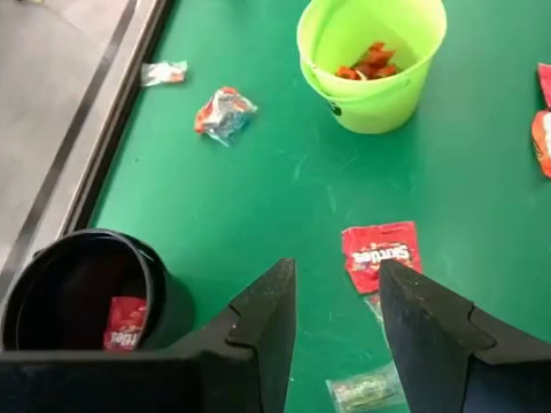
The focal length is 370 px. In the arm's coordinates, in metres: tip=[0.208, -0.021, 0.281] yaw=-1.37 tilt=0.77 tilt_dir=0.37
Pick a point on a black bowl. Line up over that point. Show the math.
Black bowl: pixel (62, 291)
Going straight down, the gripper lands at: (363, 343)
Error right in the picture ≈ -0.302 m
Error up in the picture ≈ 0.049 m
Picture right, in the arm's axes = (cos(yaw), sin(yaw)) = (cos(-1.37), sin(-1.37)) = (0.199, -0.980)
Picture up, in the arm's axes = (-sin(yaw), cos(yaw)) = (0.980, 0.199)
Move = error right · picture right + error up · picture up = -0.302 · (0.199, -0.980) + 0.049 · (0.980, 0.199) = (-0.012, 0.306) m
Target = tip + move = (0.208, -0.021) + (-0.012, 0.306) = (0.196, 0.285) m
Length of the move = √((-0.012)² + 0.306²) = 0.306 m
Lined up before moving (within 0.02 m)? 0.306 ≥ 0.02, so no
